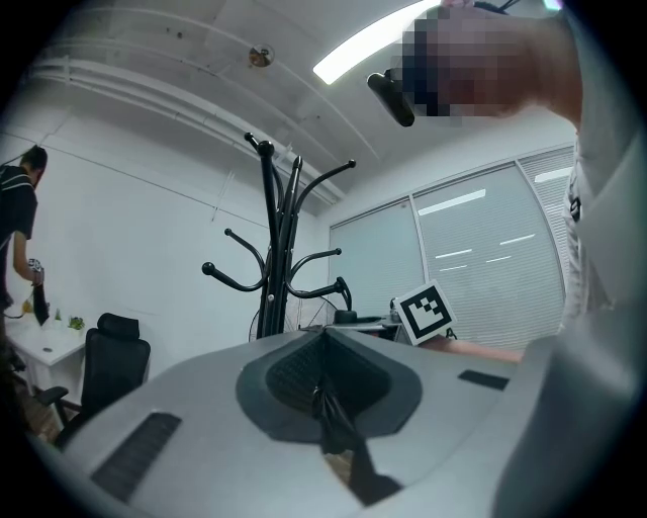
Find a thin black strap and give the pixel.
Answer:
[339, 435]

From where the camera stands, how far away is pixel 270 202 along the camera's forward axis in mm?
211

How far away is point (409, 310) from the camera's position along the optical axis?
17.1 centimetres

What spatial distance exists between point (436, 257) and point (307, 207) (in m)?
1.81

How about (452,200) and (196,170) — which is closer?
(452,200)

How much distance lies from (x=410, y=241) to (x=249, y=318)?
5.593 feet

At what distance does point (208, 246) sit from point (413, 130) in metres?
2.73

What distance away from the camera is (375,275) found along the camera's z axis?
142.3 centimetres

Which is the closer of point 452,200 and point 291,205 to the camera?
point 291,205

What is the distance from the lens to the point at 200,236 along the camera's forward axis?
117.1cm

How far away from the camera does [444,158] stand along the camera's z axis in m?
1.15

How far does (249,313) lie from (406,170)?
225.6cm

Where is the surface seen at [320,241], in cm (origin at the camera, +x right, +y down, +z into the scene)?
(-4.1, -21.7, 211.5)

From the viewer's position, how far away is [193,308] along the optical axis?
1.03 metres

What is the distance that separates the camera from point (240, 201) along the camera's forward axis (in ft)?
4.96

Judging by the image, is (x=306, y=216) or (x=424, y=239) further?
(x=306, y=216)

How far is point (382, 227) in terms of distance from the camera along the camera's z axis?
4.956 feet

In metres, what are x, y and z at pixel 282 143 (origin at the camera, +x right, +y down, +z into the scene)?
(-0.562, -1.549, 1.760)
